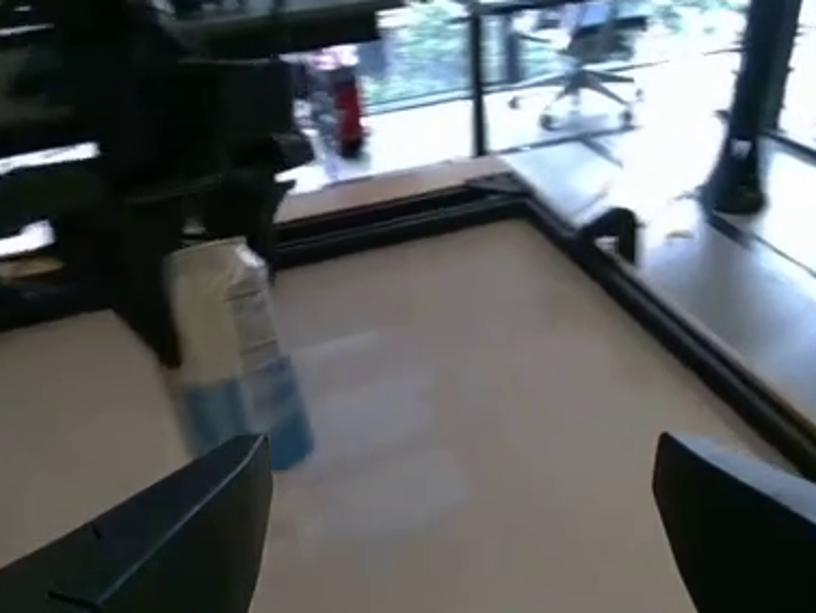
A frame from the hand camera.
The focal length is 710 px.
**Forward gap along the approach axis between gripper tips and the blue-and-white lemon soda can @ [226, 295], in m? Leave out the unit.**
0.214

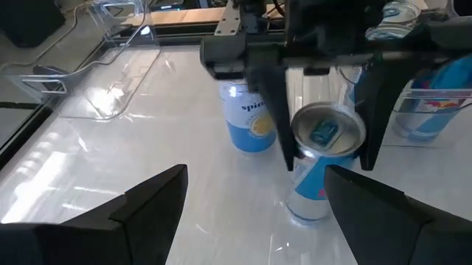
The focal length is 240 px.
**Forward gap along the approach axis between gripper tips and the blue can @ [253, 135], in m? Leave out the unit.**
0.183

